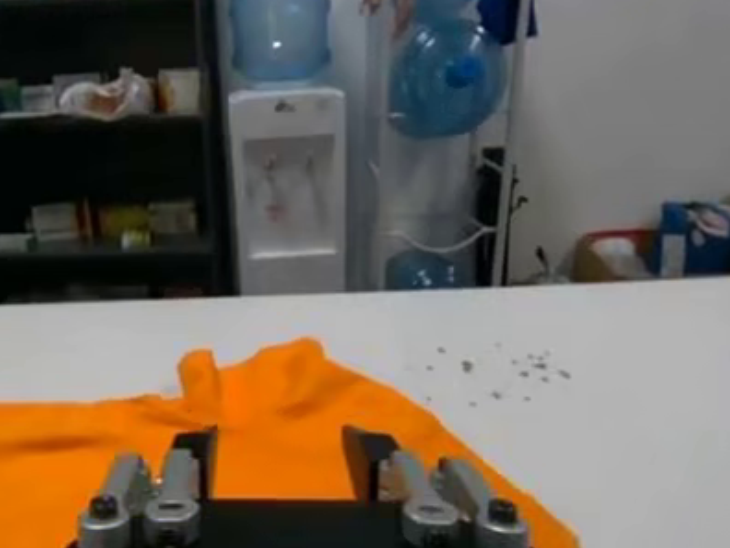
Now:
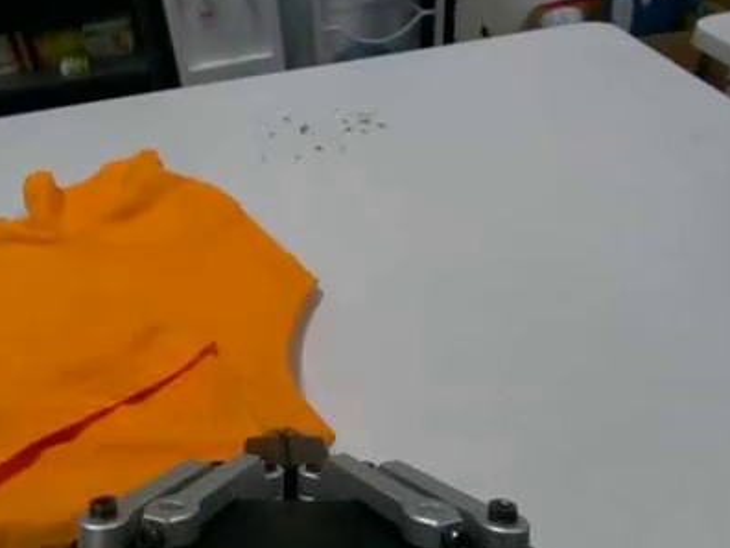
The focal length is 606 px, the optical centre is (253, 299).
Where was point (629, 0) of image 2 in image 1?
[681, 239]
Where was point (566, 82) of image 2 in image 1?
out of view
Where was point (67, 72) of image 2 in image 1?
[127, 245]
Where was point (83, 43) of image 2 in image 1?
[147, 219]
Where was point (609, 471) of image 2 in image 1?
out of view
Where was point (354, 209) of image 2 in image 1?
[581, 494]
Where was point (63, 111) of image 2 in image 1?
[169, 305]
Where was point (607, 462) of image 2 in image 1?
out of view
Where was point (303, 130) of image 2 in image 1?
[467, 368]
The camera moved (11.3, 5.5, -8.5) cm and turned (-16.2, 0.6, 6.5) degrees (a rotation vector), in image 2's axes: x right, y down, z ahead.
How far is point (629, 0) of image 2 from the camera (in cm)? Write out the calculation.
Same point in image 1: (681, 239)
Lens distortion: small
Without the rotation = (681, 239) rotated by (16.2, -0.6, -6.5) degrees = (687, 4)
Parallax in x = 687 - 629 = 58 px
Pixels from centre = 687 - 253 = 434 px
Depth = (focal length * move right - pixels from centre * move ahead) / parallax = (606 * 11.3 - 434 * (-8.5)) / 58 = (6847.8 - (-3689)) / 58 = 10536.8 / 58 = 181.7 cm
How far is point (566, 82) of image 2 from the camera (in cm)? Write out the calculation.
Same point in image 1: out of view, so can't triangulate
Depth by eye ≈ 53.9 cm
